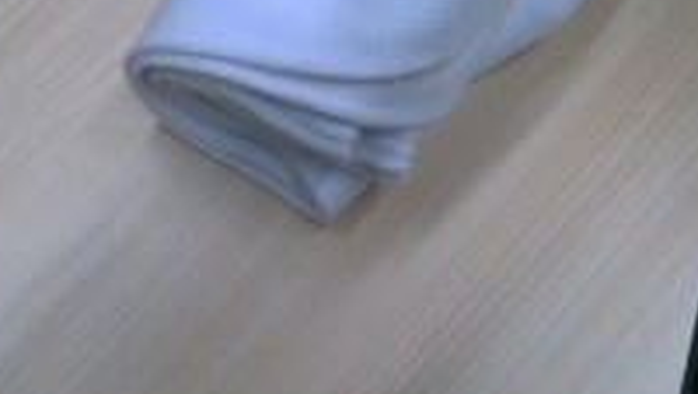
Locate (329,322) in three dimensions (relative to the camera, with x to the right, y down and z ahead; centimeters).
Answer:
(-0.5, 2.9, 17.1)

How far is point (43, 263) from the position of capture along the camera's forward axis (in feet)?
0.563

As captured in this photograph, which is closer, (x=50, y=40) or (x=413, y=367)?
(x=413, y=367)

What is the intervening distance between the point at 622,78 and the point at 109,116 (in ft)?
0.417

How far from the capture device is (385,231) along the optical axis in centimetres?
18.0

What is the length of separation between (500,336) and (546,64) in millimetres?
70

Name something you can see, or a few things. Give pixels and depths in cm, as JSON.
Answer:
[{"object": "sock", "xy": [375, 5], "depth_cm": 15.3}]

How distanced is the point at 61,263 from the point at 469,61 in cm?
10.3

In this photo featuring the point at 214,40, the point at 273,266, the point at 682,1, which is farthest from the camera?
the point at 682,1

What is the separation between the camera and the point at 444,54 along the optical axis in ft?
0.513

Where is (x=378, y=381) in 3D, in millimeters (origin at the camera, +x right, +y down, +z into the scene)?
(6, 41, 167)

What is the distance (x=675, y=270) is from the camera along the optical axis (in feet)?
0.593

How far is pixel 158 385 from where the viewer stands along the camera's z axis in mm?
163

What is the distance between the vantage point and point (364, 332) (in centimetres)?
17.1

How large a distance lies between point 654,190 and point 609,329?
0.118 ft

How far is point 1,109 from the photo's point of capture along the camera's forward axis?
18.6 cm

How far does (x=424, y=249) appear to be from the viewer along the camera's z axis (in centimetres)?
17.9

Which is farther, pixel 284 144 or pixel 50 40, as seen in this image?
pixel 50 40
